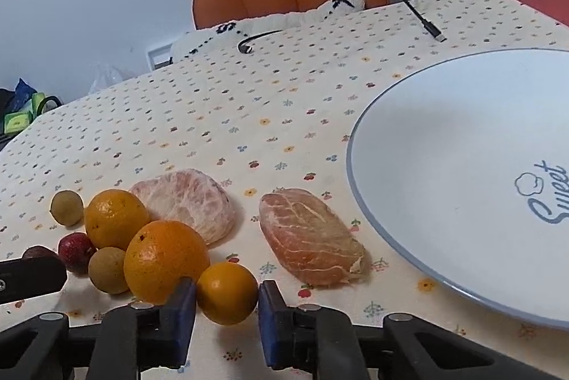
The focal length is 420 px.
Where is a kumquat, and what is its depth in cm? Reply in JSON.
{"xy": [226, 293], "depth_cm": 13.7}
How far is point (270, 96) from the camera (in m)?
0.374
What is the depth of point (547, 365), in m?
0.109
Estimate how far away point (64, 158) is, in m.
0.423
